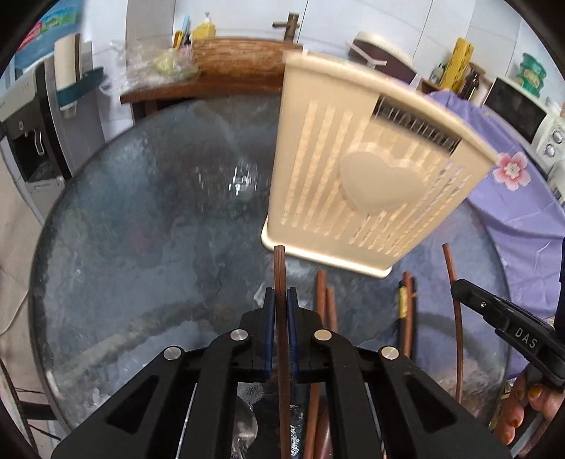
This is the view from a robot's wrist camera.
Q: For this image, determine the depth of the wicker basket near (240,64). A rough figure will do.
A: About 47 centimeters.
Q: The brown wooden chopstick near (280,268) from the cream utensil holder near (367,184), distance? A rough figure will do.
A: About 8 centimeters.
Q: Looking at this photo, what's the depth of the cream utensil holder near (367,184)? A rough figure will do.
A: About 12 centimeters.
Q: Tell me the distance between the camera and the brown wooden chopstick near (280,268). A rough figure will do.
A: About 14 centimeters.
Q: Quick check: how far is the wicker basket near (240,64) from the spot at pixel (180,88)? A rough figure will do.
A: About 19 centimeters.
